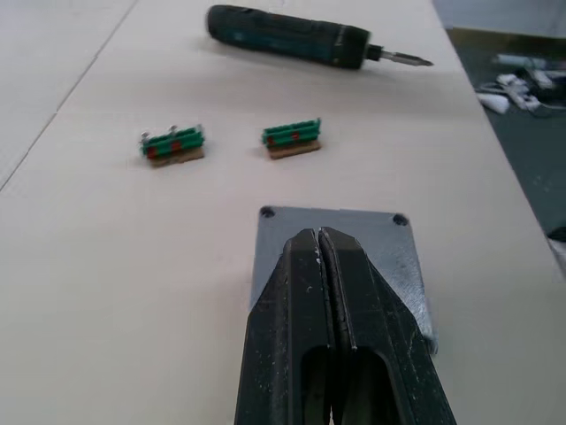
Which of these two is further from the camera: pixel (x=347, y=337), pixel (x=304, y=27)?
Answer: Depth comparison of pixel (x=347, y=337) and pixel (x=304, y=27): the farther is pixel (x=304, y=27).
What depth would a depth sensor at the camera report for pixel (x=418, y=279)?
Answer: The range from the camera to pixel (x=418, y=279) is 6.3 in.
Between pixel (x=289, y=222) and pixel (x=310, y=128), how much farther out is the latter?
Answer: The distance from the camera to pixel (x=310, y=128) exceeds that to pixel (x=289, y=222) by 4.4 in.
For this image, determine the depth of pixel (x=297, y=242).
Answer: The z-distance from the camera to pixel (x=297, y=242) is 3.2 in.
